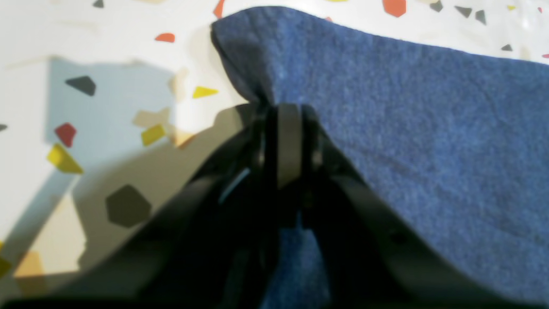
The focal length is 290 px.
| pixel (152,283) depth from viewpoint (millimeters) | 54 |
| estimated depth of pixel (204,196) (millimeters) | 77 |
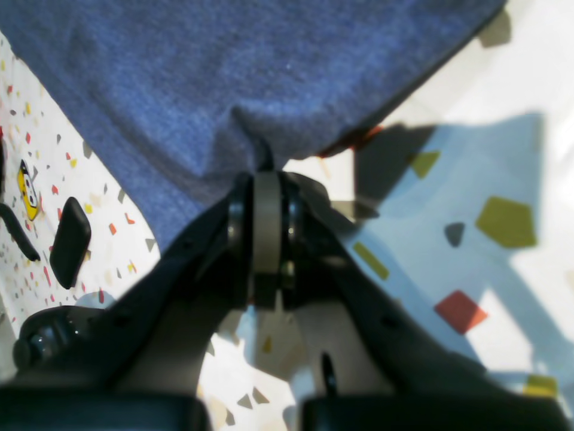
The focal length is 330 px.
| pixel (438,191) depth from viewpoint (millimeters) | 103 |
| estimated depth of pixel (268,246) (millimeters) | 91 |
